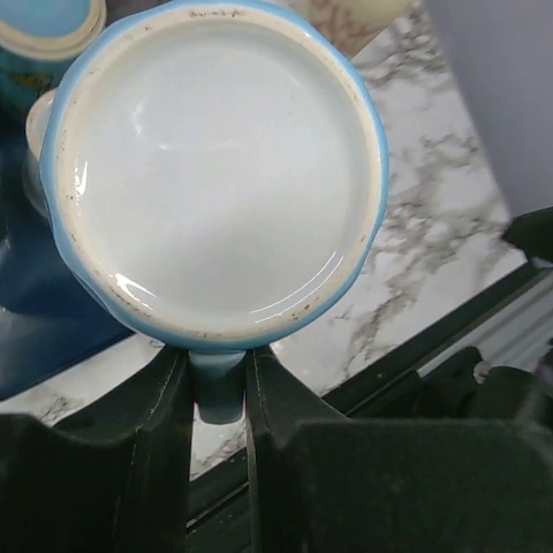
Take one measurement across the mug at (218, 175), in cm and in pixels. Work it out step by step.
Real size ≈ 7.6 cm
Opposite edges: (91, 47), (339, 298)
Size in the image = √((339 - 91)² + (298 - 47)²) = 353 px
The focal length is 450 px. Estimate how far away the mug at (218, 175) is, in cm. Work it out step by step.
Distance = focal length × real size / size in the image = 450 × 7.6 / 353 = 9.7 cm
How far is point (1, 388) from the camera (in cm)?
34.6
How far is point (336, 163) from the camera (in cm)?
10.1
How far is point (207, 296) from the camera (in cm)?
10.1
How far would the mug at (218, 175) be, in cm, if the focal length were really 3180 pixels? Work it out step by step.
Distance = focal length × real size / size in the image = 3180 × 7.6 / 353 = 68.5 cm
